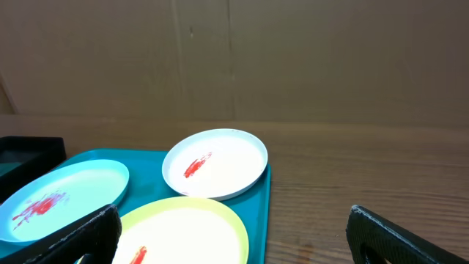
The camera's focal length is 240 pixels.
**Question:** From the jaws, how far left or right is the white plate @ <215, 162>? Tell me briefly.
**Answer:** About 0.033 metres to the left, I think.

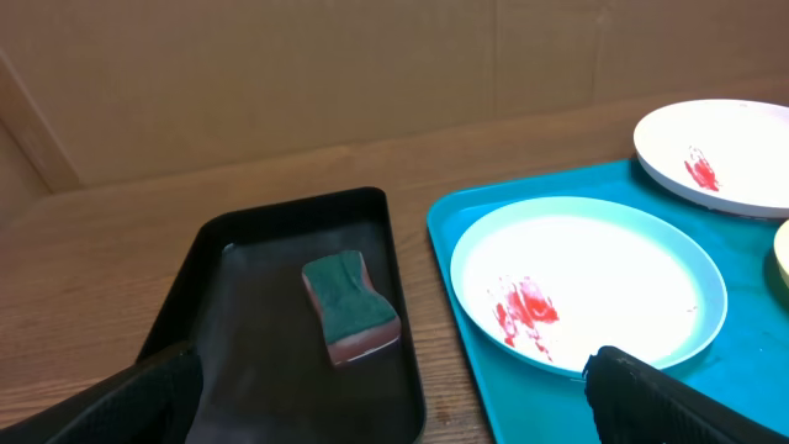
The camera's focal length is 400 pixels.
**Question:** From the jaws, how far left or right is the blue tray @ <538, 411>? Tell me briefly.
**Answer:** About 0.086 metres to the right, I think.

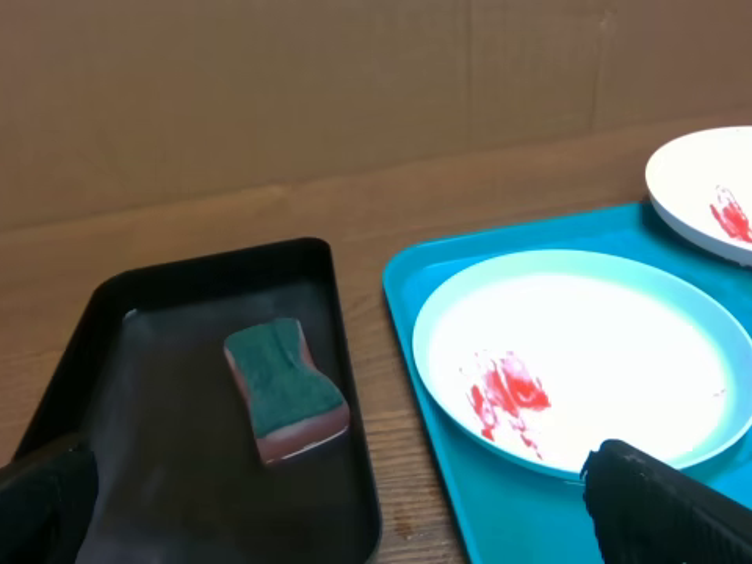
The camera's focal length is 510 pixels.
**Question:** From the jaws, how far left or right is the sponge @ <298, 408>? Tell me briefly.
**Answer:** About 0.025 metres to the left, I think.

